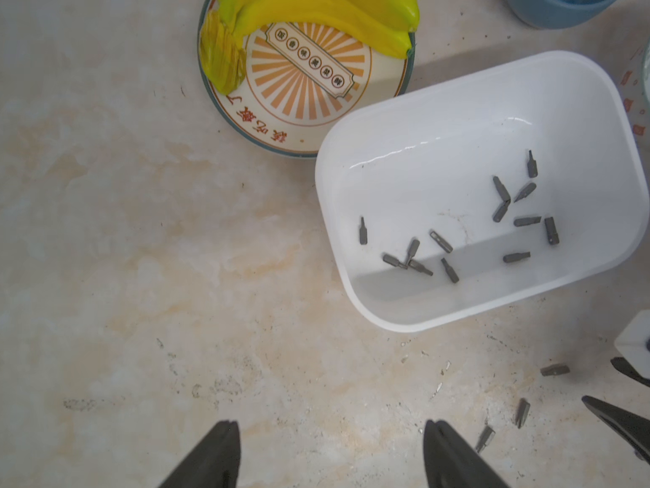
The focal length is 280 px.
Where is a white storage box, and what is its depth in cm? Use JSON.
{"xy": [434, 145], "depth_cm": 27.4}
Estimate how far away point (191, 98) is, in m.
0.279
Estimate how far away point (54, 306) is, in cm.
27.1
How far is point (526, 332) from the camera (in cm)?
27.1
